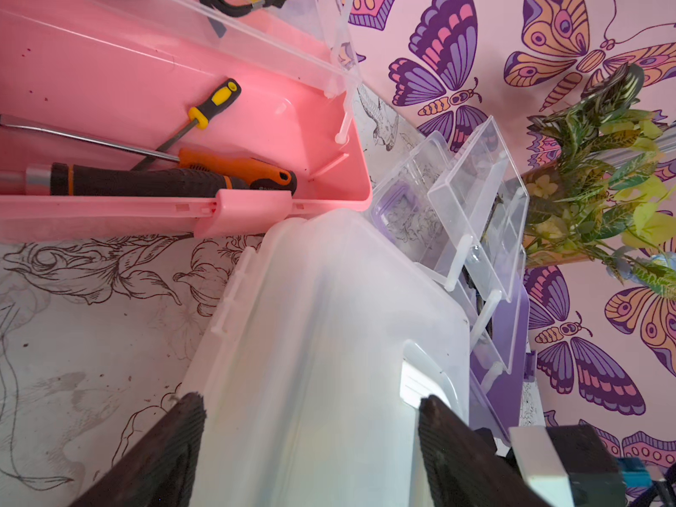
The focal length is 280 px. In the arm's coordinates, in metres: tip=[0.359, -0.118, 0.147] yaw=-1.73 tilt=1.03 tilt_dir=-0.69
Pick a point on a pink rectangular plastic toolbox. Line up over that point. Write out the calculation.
Pink rectangular plastic toolbox: at (83, 67)
Where the gripper would land: (185, 386)
Gap right in the picture ≈ -0.101 m
Gap up in the picture ≈ 0.193 m
Picture right, in the arm's axes = (cos(yaw), sin(yaw)) = (cos(-1.73), sin(-1.73)) = (-0.159, -0.987)
Picture up, in the arm's axes = (-sin(yaw), cos(yaw)) = (0.987, -0.159)
Move = gap right × picture right + gap up × picture up = -0.101 × (-0.159, -0.987) + 0.193 × (0.987, -0.159) = (0.207, 0.069) m
New position = tip + move = (0.359, -0.118) + (0.207, 0.069) = (0.566, -0.049) m
Length of the move = √(0.207² + 0.069²) = 0.218 m
Lined up before the move (within 0.02 m)? 0.218 ≥ 0.02, so no
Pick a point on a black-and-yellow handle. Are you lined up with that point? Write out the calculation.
Black-and-yellow handle: at (201, 113)
Where the gripper would land: (185, 386)
Gap right in the picture ≈ -0.023 m, after correcting for the viewing angle (in raw pixels, the point is right of the landing spot)
Gap up in the picture ≈ 0.195 m
Picture right, in the arm's axes = (cos(yaw), sin(yaw)) = (cos(-1.73), sin(-1.73)) = (-0.159, -0.987)
Picture up, in the arm's axes = (-sin(yaw), cos(yaw)) = (0.987, -0.159)
Move = gap right × picture right + gap up × picture up = -0.023 × (-0.159, -0.987) + 0.195 × (0.987, -0.159) = (0.196, -0.008) m
New position = tip + move = (0.359, -0.118) + (0.196, -0.008) = (0.555, -0.126) m
Length of the move = √(0.196² + (-0.008)²) = 0.196 m
Lined up (within 0.02 m)? 0.196 ≥ 0.02, so no
